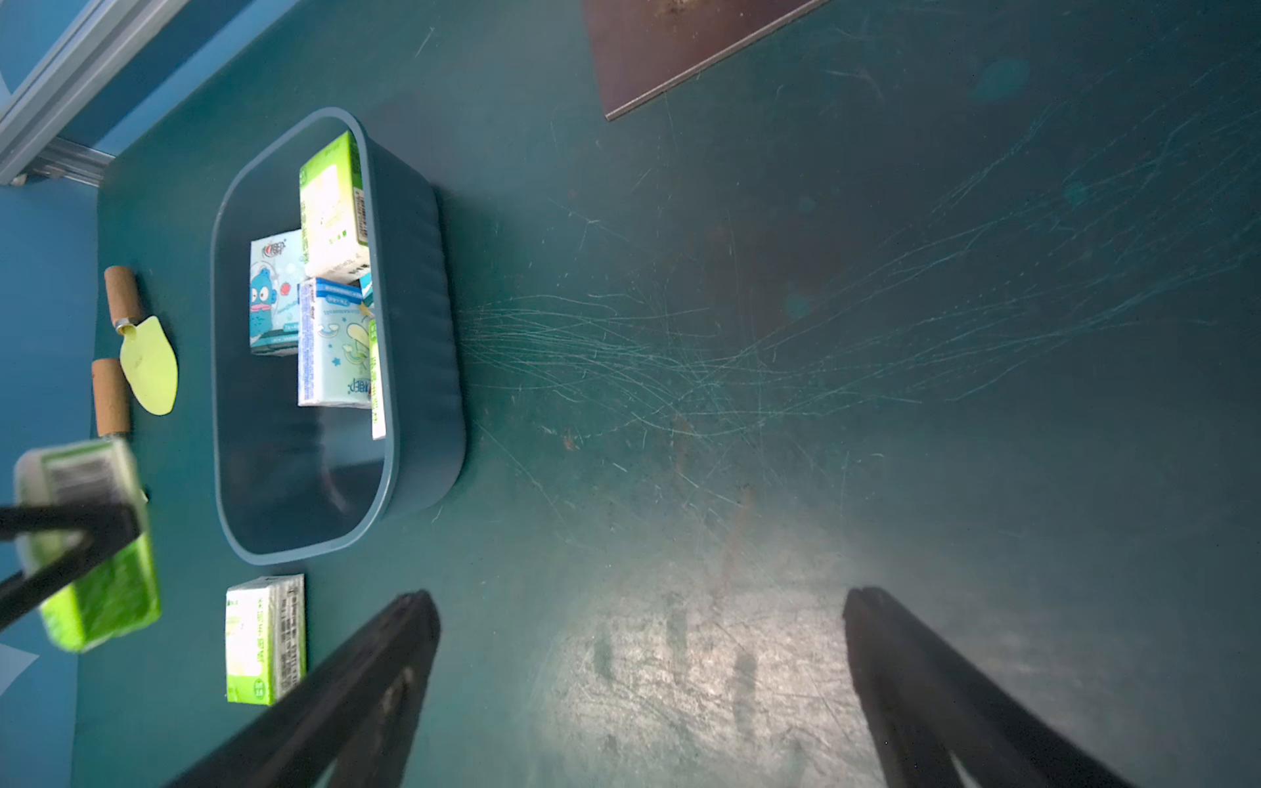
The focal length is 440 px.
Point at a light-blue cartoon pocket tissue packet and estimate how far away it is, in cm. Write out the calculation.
Location: (335, 370)
Edge pixels: (334, 283), (334, 406)
Span in pixels = 406 − 283 = 123 px
Real span ≈ 7.3 cm
Depth = focal length × real span ÷ span in pixels = 440 × 7.3 ÷ 123 = 26.1 cm
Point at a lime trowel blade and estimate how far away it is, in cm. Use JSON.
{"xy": [146, 356], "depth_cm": 46.3}
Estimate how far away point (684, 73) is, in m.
0.247
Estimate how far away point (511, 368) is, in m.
0.278
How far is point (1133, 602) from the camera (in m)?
0.158
